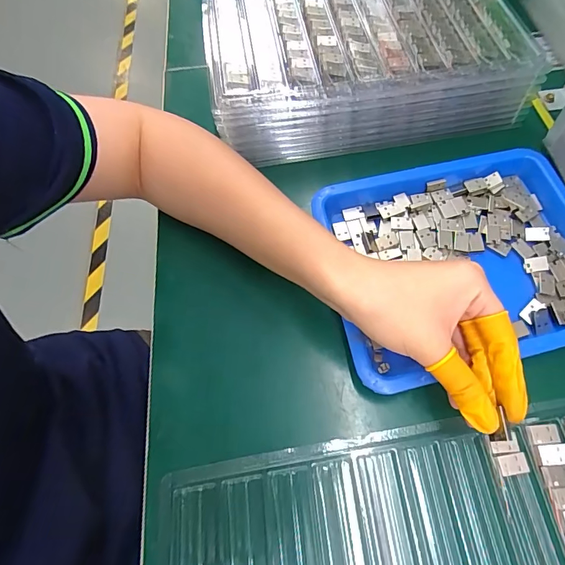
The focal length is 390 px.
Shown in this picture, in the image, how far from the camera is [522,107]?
336 millimetres

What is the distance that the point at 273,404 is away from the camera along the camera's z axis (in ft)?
0.960

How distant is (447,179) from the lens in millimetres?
327

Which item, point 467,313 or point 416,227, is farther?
point 416,227

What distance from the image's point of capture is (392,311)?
0.217 m

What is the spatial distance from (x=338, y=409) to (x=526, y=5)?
54.4cm

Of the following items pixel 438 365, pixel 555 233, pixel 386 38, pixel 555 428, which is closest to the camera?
pixel 438 365

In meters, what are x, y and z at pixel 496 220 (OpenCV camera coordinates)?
(0.183, -0.053, 0.310)

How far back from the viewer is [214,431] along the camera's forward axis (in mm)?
289

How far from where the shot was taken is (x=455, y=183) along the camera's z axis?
1.080 feet

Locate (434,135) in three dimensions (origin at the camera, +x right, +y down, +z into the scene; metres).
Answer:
(0.151, -0.146, 0.360)

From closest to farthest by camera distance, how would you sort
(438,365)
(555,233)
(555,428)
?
1. (438,365)
2. (555,428)
3. (555,233)

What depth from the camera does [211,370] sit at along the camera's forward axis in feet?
1.014

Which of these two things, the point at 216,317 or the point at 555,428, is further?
the point at 216,317

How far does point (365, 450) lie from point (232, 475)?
0.086 meters

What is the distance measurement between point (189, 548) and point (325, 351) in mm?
143

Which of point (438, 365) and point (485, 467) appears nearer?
point (438, 365)

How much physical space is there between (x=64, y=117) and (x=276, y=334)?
20.7 centimetres

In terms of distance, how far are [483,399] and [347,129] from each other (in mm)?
251

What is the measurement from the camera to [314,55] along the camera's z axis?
13.12 inches

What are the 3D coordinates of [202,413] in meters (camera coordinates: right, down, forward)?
(-0.052, 0.089, 0.296)

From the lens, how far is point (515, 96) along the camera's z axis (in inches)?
12.71

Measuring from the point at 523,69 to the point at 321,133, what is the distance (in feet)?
0.610
